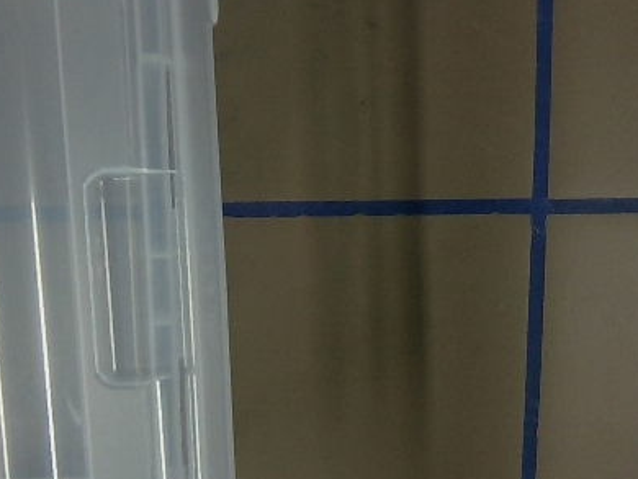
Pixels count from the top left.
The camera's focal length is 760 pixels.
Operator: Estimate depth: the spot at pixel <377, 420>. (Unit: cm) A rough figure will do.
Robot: Approximately 50 centimetres.
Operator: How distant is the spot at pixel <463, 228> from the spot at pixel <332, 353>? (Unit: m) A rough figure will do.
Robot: I get 0.12 metres.
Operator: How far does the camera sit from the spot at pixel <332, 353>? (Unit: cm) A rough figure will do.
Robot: About 49 centimetres from the camera.
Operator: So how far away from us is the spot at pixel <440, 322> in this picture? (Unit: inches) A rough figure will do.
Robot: Its depth is about 19 inches.
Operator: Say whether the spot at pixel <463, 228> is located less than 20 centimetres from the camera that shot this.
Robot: no
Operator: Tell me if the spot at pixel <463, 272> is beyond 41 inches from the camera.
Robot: no
